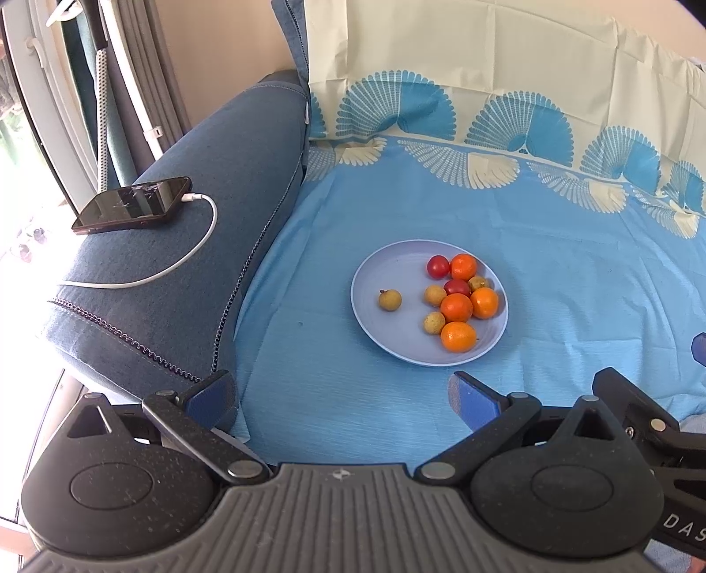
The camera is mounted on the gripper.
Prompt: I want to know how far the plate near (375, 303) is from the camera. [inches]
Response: 15.9 inches

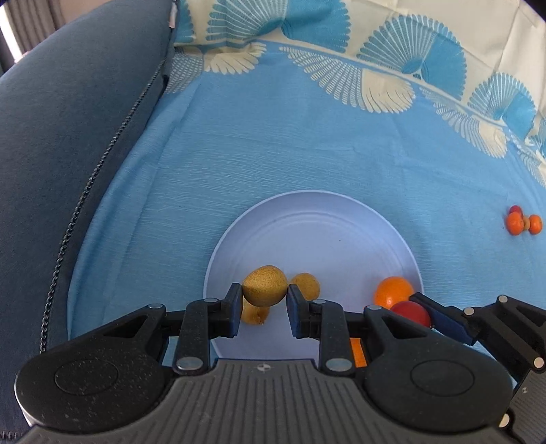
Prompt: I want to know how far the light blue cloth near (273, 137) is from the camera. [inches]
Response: 11.6 inches

